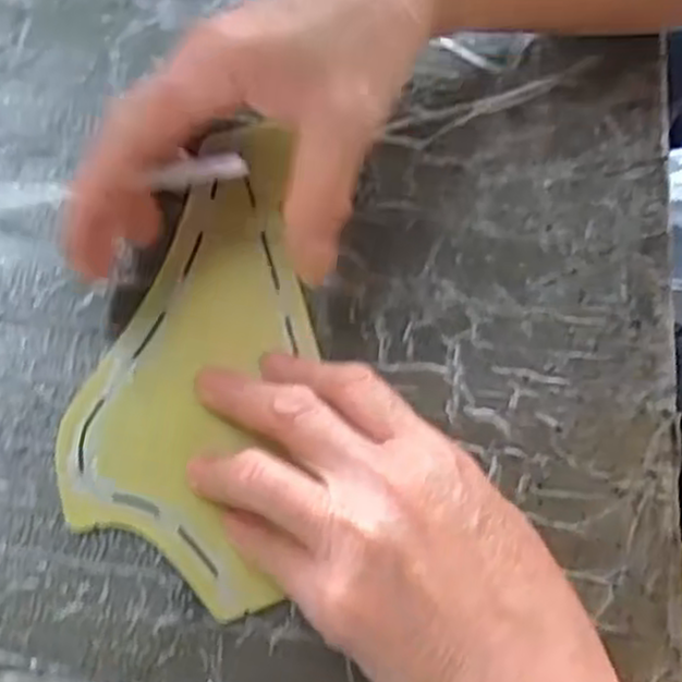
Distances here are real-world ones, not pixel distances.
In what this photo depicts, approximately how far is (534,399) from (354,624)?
0.125 m

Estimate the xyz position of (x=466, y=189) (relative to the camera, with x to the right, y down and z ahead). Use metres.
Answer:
(0.050, -0.061, 0.342)

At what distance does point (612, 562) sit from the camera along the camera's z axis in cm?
30.1

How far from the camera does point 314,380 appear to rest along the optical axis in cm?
28.3

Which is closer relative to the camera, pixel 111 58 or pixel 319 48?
pixel 319 48

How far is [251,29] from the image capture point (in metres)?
0.266

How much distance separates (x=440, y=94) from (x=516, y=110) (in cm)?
3.2

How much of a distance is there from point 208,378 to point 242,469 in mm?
58

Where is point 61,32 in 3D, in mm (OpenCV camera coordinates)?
(-118, -130, 345)

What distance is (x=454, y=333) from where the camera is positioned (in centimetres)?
32.3

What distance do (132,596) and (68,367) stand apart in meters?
0.088

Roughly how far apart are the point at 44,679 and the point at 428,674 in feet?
0.439

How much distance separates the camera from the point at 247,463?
25.3 centimetres

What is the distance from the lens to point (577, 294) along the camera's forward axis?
0.331 m

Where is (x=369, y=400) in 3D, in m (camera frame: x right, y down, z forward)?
(0.009, 0.020, 0.272)

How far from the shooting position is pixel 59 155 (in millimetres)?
331

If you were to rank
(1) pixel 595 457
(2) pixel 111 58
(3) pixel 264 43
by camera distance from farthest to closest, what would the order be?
(2) pixel 111 58 → (1) pixel 595 457 → (3) pixel 264 43

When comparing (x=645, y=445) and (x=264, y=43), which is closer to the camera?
(x=264, y=43)

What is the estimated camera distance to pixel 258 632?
28.2 centimetres

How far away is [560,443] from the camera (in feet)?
1.025

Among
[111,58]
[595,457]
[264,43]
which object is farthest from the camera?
[111,58]

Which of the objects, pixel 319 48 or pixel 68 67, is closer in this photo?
pixel 319 48

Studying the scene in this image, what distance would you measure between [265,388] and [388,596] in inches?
3.32
